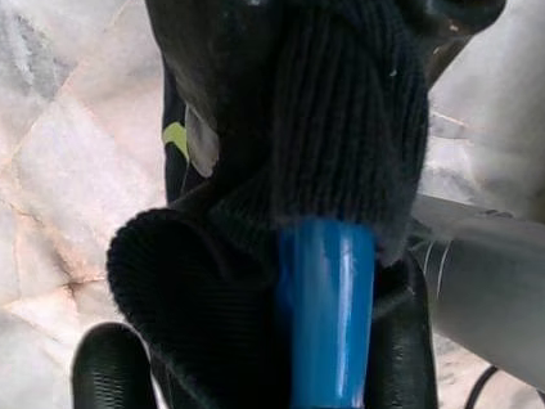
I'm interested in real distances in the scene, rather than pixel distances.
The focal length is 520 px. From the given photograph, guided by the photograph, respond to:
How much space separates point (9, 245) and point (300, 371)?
0.86 m

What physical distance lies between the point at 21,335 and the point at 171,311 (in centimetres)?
92.7

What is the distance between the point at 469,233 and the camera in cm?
32.0

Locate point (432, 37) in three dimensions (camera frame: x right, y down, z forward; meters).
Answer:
(0.020, -0.021, 0.065)

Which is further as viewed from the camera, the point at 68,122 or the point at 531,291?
the point at 68,122

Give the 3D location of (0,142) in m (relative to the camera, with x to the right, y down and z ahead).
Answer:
(-0.406, -0.093, 0.758)

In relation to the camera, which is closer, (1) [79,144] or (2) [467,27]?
(2) [467,27]

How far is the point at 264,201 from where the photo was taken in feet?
0.23

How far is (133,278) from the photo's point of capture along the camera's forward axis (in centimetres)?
7.8

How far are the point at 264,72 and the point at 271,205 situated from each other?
0.63 inches

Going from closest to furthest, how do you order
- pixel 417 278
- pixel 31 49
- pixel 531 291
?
pixel 417 278, pixel 531 291, pixel 31 49

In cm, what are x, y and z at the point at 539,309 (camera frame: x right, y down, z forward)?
(13.8, 5.4, 27.5)

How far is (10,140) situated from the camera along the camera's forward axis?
758mm

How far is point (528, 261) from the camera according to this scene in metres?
0.28

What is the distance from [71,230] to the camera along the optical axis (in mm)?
817

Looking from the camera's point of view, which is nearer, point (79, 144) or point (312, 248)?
point (312, 248)

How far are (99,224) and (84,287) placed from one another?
0.386 ft

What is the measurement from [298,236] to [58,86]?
0.75 meters

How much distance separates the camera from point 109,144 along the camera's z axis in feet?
2.51

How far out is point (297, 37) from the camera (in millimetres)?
56

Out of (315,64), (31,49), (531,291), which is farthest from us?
(31,49)

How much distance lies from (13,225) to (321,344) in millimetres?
852

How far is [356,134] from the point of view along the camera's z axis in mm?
57
